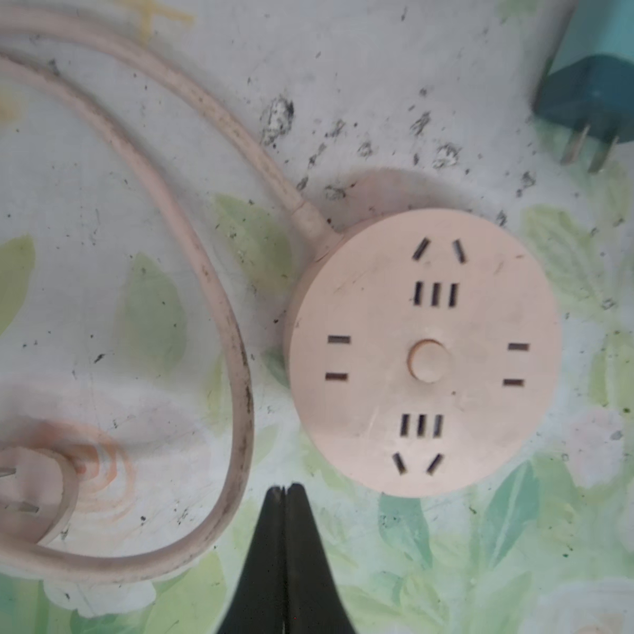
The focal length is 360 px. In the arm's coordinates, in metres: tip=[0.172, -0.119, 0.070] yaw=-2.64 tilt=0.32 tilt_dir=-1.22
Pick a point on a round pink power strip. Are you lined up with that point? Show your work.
Round pink power strip: at (424, 322)
Spot straight below the gripper: (282, 407)
Gap right in the picture: about 0.050 m
Gap up in the picture: about 0.040 m
Picture right, in the arm's axes = (cos(yaw), sin(yaw)) = (cos(-2.64), sin(-2.64)) = (-0.877, -0.481)
Picture up, in the arm's axes = (-sin(yaw), cos(yaw)) = (0.481, -0.877)
Move = gap right * picture right + gap up * picture up = 0.050 * (-0.877, -0.481) + 0.040 * (0.481, -0.877) = (-0.025, -0.059) m
Goal = tip + move = (0.172, -0.119) + (-0.025, -0.059) = (0.147, -0.178) m
Distance to move = sqrt((-0.025)^2 + (-0.059)^2) = 0.064 m
Lined up (within 0.02 m)? 0.064 >= 0.02, so no
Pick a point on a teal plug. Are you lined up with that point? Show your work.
Teal plug: at (632, 60)
Spot straight below the gripper: (282, 407)
Gap right in the picture: about 0.121 m
Gap up in the picture: about 0.123 m
Picture right, in the arm's axes = (cos(yaw), sin(yaw)) = (cos(-2.64), sin(-2.64)) = (-0.877, -0.481)
Picture up, in the arm's axes = (-sin(yaw), cos(yaw)) = (0.481, -0.877)
Move = gap right * picture right + gap up * picture up = 0.121 * (-0.877, -0.481) + 0.123 * (0.481, -0.877) = (-0.047, -0.166) m
Goal = tip + move = (0.172, -0.119) + (-0.047, -0.166) = (0.125, -0.285) m
Distance to move = sqrt((-0.047)^2 + (-0.166)^2) = 0.173 m
Lined up (within 0.02 m)? 0.173 >= 0.02, so no
